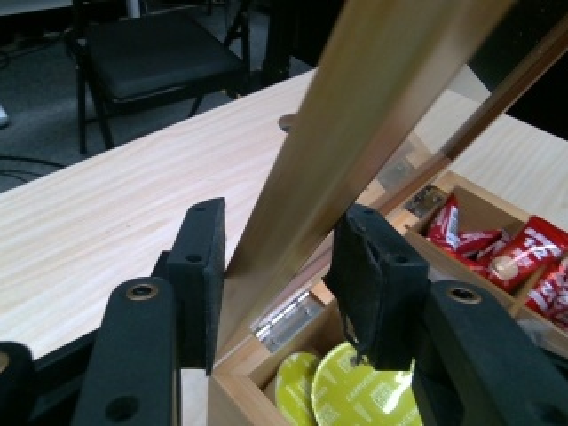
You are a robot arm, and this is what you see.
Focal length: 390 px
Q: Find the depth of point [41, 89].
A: 154.9 centimetres.
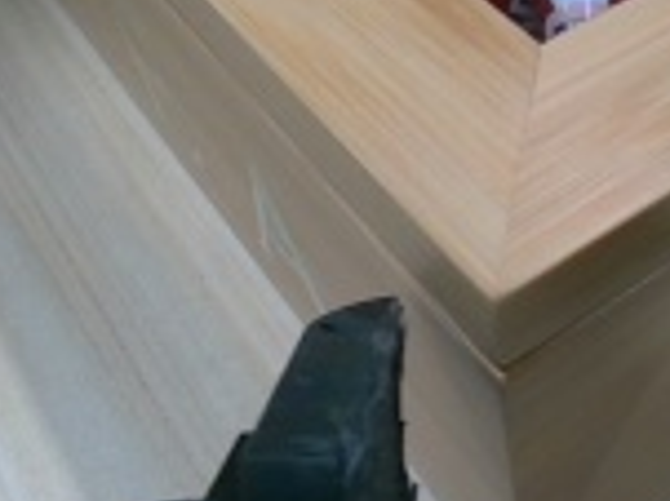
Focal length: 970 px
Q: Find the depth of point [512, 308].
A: 8.4 centimetres.
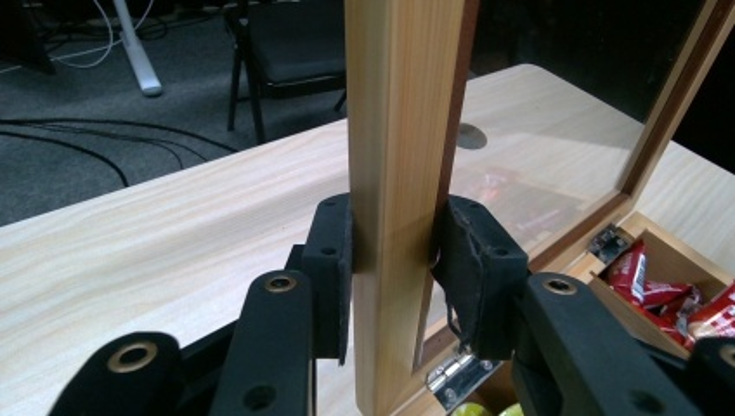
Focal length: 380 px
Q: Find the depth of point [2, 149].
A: 114.2 centimetres.
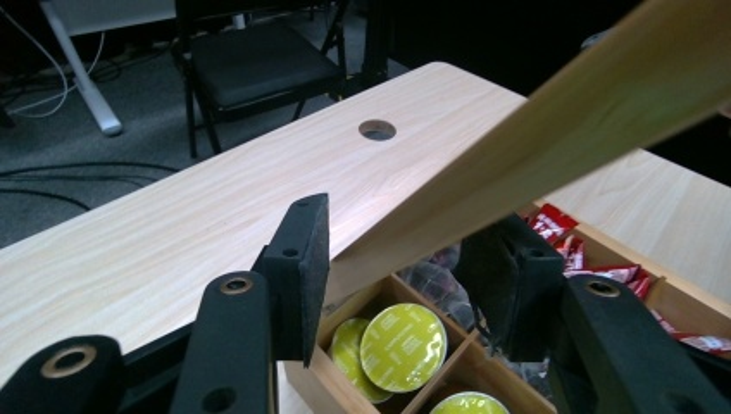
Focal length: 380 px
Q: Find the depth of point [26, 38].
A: 159.1 centimetres.
